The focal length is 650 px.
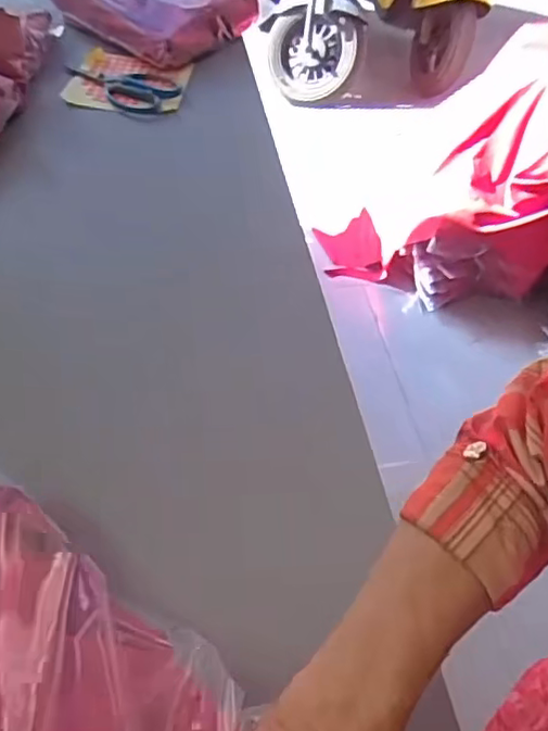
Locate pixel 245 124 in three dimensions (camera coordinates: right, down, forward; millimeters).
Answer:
(-39, -338, 910)

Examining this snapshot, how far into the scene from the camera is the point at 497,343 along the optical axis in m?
1.728

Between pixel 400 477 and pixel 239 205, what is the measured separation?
1270 mm

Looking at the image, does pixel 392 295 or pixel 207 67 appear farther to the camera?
pixel 392 295

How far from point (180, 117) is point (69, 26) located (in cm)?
26.8

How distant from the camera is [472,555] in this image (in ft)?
0.992

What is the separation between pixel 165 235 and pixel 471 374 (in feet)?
4.011

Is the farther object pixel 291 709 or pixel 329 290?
pixel 329 290

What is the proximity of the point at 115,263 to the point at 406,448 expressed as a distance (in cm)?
132.4

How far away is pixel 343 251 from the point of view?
70.09 inches

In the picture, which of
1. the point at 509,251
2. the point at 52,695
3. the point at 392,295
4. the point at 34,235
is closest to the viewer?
the point at 52,695

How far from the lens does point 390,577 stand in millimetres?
307

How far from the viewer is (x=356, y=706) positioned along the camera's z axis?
10.55 inches

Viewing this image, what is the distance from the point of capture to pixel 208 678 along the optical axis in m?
0.359

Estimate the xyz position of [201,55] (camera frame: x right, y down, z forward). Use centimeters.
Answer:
(-10.4, -44.5, 93.2)

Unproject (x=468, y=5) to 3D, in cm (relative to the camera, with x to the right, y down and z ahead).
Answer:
(72.4, -133.8, 240.7)

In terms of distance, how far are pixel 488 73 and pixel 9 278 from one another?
1331mm

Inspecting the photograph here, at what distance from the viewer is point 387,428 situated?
1.878 meters

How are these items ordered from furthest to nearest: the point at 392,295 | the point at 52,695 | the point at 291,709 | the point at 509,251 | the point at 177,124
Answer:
the point at 392,295
the point at 509,251
the point at 177,124
the point at 52,695
the point at 291,709

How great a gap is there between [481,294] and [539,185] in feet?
0.996

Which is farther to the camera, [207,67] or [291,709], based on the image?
[207,67]

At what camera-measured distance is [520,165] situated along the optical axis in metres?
1.583

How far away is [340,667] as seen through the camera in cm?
28.2
